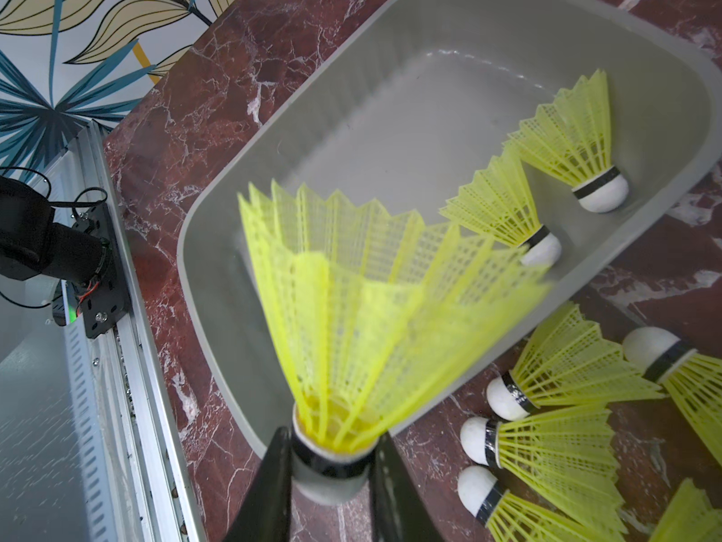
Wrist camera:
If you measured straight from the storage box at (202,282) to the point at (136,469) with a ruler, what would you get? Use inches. It's about 8.0 in.
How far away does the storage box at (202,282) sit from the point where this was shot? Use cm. I'd estimate 27.1 cm.
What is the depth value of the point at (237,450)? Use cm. 26.8 cm or so.
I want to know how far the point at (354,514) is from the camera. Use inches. The point at (354,514) sits about 2.5 in away.
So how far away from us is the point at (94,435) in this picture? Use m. Around 0.315 m.
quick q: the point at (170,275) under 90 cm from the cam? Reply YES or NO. YES
